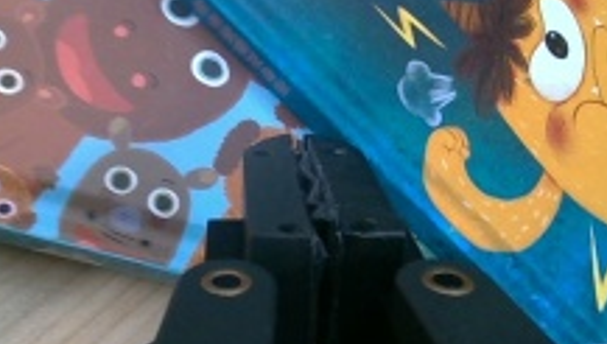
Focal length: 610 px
Operator: Could you estimate how far the orange book located at (51, 82) is from the camera, in meters?
Robot: 0.12
Operator: Camera distance of the surface at (353, 121), in meters?
Robot: 0.13
Operator: Does the surface at (574, 339) sit beyond the 0.3 m mark from the camera?
Robot: No.
Operator: camera to the surface at (513, 197) longer than camera to the surface at (384, 317)?
Robot: Yes.
Operator: Who is nearer to the camera, the surface at (60, 183) or the surface at (602, 289)?
Robot: surface at (60, 183)
Operator: Please report the distance between the lens and the surface at (577, 339). Answer in meters.
Robot: 0.14
Operator: What distance is there between the surface at (574, 339) and the orange book located at (51, 82), in meters?
Robot: 0.13
